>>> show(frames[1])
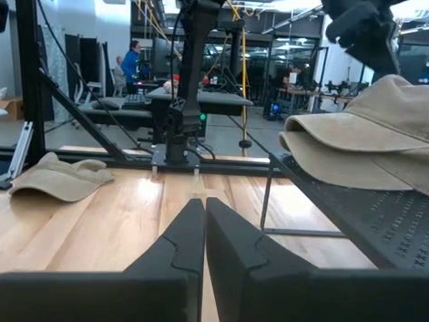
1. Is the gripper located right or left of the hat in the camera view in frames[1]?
Left.
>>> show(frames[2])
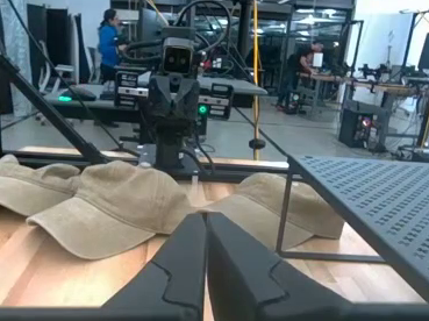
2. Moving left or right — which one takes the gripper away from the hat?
Right.
